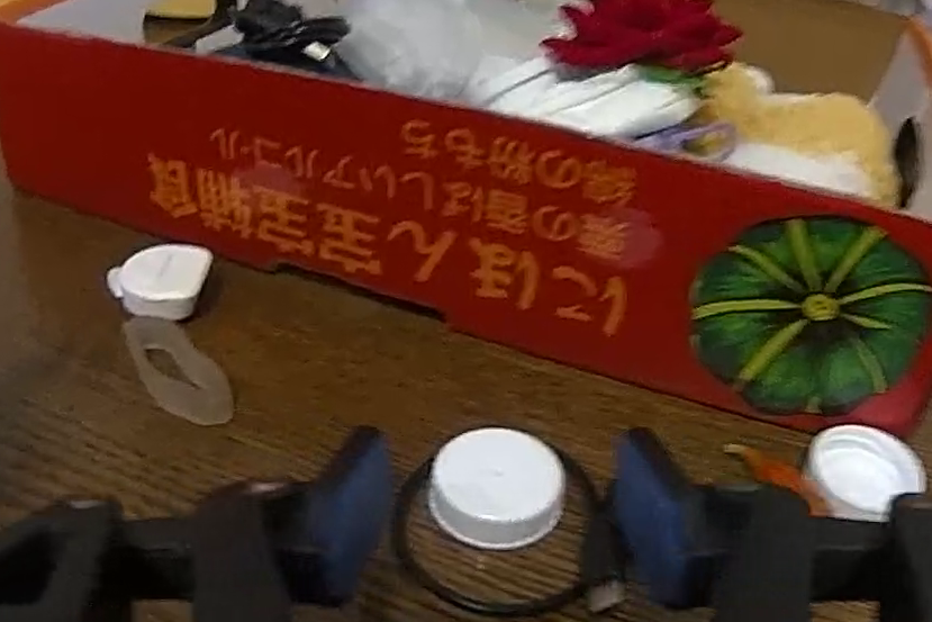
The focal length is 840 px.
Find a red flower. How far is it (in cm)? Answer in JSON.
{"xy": [636, 14], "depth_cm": 24.7}
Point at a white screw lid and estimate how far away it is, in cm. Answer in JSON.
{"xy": [499, 480], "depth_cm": 18.1}
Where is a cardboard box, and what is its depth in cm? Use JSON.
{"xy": [742, 293], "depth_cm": 19.7}
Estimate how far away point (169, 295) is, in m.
0.224
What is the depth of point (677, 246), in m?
0.197
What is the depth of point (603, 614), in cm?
16.1
